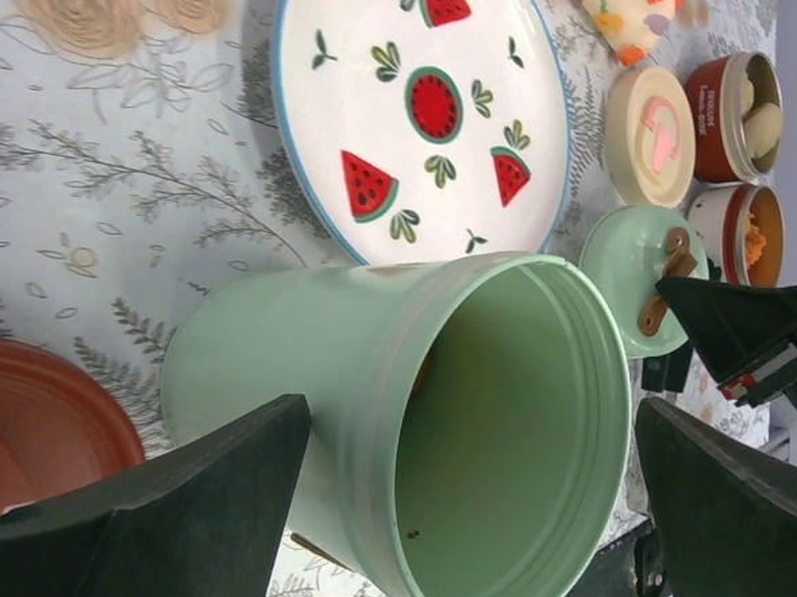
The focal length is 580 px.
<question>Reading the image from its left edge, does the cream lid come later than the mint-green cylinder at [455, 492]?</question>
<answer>Yes</answer>
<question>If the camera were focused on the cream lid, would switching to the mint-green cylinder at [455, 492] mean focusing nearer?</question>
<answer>Yes</answer>
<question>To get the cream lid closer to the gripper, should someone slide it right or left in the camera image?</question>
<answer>Left</answer>
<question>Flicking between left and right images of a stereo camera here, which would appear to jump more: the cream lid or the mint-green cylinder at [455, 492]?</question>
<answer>The mint-green cylinder</answer>
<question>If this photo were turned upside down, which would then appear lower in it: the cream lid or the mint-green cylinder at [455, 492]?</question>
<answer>The cream lid</answer>
